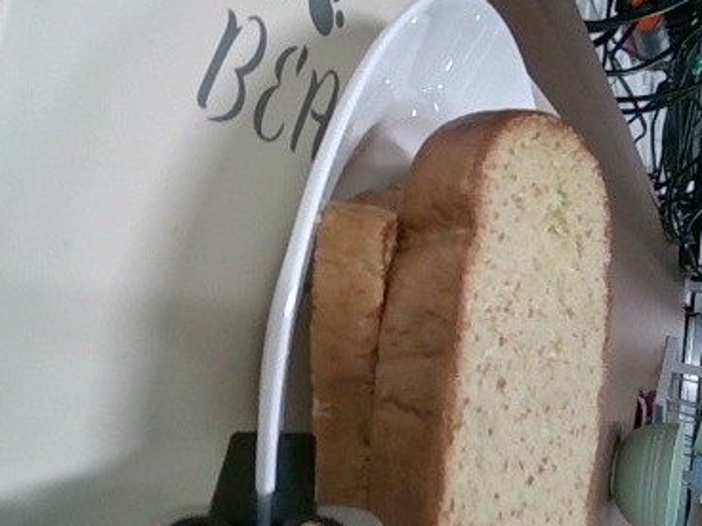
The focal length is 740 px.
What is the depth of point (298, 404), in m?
0.17
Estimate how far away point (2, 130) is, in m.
0.13
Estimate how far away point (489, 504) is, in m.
0.17
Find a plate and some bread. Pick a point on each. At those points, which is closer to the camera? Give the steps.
Plate: pixel (445, 63), depth ≈ 22.6 cm
Bread: pixel (355, 237), depth ≈ 16.3 cm
Comparison: 16.3 < 22.6
Answer: bread
